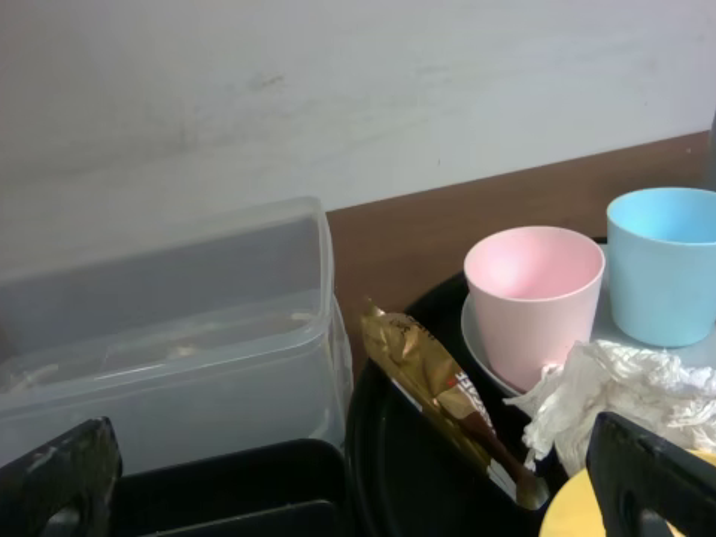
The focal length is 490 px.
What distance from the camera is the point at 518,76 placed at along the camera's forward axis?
569 mm

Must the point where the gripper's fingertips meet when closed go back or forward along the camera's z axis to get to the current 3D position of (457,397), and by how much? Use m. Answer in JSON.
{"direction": "forward", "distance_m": 0.173}

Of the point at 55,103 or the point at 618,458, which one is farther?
the point at 55,103

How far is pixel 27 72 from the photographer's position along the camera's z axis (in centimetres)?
52.1

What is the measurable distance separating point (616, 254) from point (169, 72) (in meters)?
0.484

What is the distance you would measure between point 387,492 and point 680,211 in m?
0.258

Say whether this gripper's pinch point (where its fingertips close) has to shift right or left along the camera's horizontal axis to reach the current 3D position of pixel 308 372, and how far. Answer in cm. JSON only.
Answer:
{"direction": "left", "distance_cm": 2.5}

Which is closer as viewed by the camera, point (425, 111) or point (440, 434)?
point (440, 434)

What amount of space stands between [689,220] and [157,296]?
412 mm

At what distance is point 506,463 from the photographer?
0.241m

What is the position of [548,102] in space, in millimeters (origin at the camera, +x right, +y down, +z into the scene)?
(231, -202, 587)

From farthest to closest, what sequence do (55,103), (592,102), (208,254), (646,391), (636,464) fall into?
(592,102), (55,103), (208,254), (646,391), (636,464)

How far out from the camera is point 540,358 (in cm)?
27.9

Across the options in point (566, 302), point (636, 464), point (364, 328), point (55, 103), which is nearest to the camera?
point (636, 464)

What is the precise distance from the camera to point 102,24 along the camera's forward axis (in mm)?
506

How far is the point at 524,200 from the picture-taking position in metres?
0.551

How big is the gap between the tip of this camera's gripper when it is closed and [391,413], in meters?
0.227

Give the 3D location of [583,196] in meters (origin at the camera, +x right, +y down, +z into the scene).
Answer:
(0.250, -0.080, 0.533)

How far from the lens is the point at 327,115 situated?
57.2cm

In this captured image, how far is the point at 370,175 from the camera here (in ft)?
2.007

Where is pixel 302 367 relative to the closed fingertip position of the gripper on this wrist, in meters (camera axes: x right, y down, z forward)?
(-0.028, 0.018, 0.157)

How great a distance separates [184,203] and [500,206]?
0.384m

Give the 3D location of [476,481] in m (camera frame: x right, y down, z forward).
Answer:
(0.065, 0.116, 0.264)

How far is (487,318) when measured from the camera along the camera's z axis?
0.920 ft

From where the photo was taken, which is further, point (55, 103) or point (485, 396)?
point (55, 103)

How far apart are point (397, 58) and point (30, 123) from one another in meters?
0.423

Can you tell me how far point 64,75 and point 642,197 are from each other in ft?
1.882
